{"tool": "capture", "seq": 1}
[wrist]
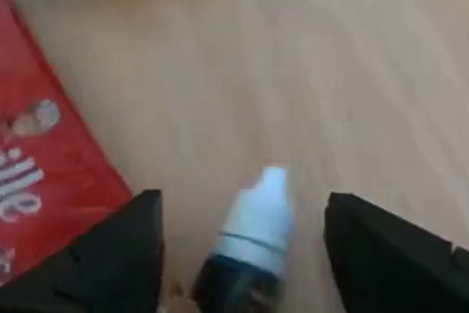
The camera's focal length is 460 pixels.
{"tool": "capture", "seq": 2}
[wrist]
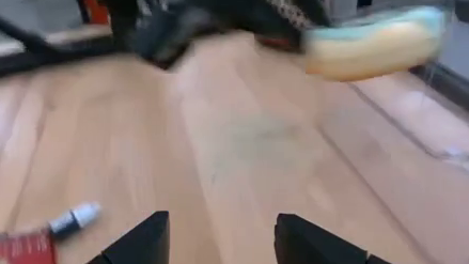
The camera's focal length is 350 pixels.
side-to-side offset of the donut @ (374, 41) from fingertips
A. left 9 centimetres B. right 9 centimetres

B

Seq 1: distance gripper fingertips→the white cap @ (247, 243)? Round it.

1 centimetre

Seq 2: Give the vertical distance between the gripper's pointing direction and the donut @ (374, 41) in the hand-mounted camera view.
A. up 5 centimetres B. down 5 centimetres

A

